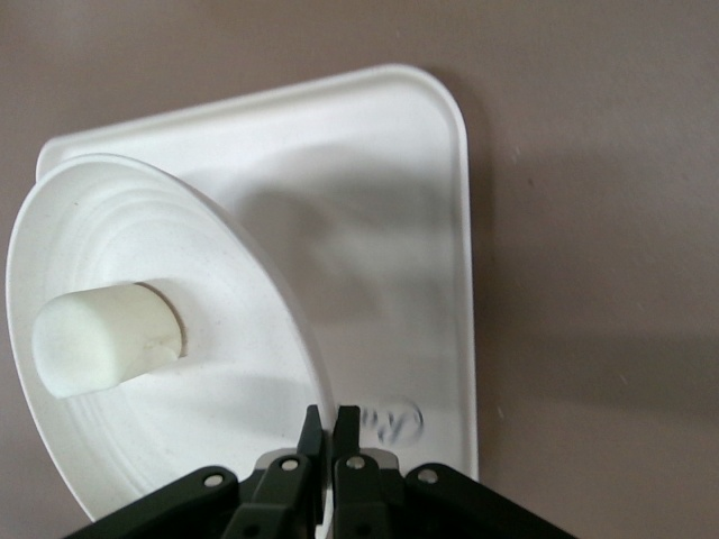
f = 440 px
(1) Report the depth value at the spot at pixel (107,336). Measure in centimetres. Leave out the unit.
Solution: 16.8
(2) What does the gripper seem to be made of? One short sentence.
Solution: It seems to be made of black metal or hard plastic, with metal screws.
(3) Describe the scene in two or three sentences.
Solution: A black gripper holds the edge of a round white dish-like object with a short white cylinder sticking up from its middle. Behind it is a white rectangular tray with rounded corners and some dark handwriting near one corner. Both are over a plain brownish surface.
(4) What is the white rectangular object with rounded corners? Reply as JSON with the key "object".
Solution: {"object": "tray"}
